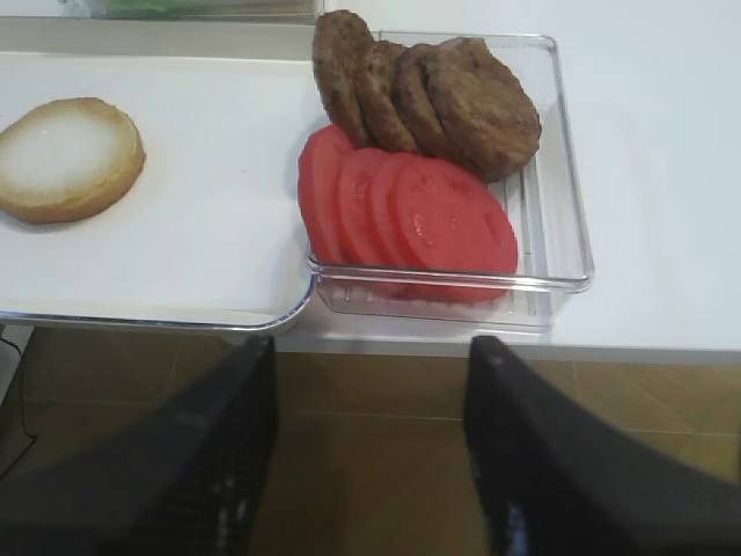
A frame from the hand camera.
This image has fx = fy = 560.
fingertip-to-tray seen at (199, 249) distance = 22.7cm
